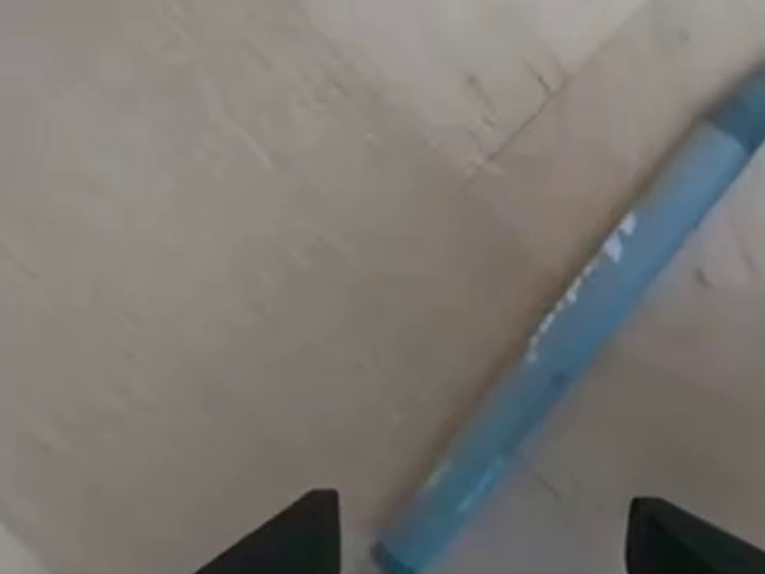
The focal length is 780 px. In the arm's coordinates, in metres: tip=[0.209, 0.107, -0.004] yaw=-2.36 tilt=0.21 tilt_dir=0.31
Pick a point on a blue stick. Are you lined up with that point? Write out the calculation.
Blue stick: pixel (713, 156)
Spot straight below the gripper: (498, 506)
Offset right in the picture ≈ 0.026 m
Offset up in the picture ≈ 0.049 m
Picture right, in the arm's axes = (cos(yaw), sin(yaw)) = (cos(-2.36), sin(-2.36)) = (-0.710, -0.704)
Picture up, in the arm's axes = (-sin(yaw), cos(yaw)) = (0.704, -0.710)
Move = offset right × picture right + offset up × picture up = 0.026 × (-0.710, -0.704) + 0.049 × (0.704, -0.710) = (0.016, -0.053) m
Goal = tip + move = (0.209, 0.107) + (0.016, -0.053) = (0.225, 0.054) m
Distance to move = √(0.016² + (-0.053)²) = 0.055 m
Lined up (within 0.02 m)? 0.055 ≥ 0.02, so no
